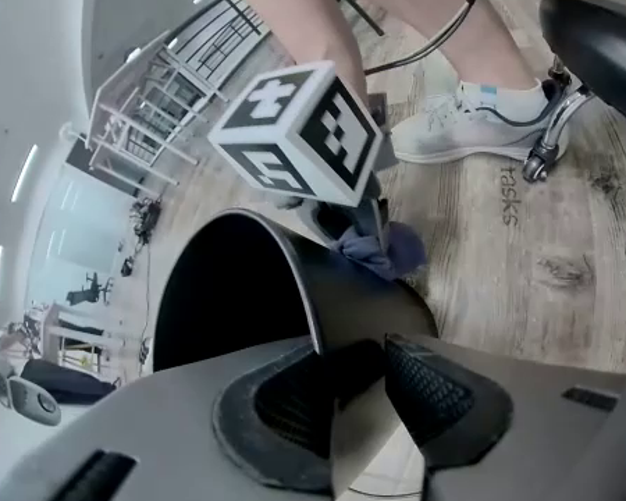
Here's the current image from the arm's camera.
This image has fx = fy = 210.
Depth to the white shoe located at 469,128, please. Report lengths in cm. 22.0cm
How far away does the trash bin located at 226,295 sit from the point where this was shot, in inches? 8.3in
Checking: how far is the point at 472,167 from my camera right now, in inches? 10.5in
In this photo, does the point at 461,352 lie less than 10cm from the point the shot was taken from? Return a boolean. true
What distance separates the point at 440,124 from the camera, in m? 0.253m
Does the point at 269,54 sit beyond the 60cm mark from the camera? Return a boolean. true
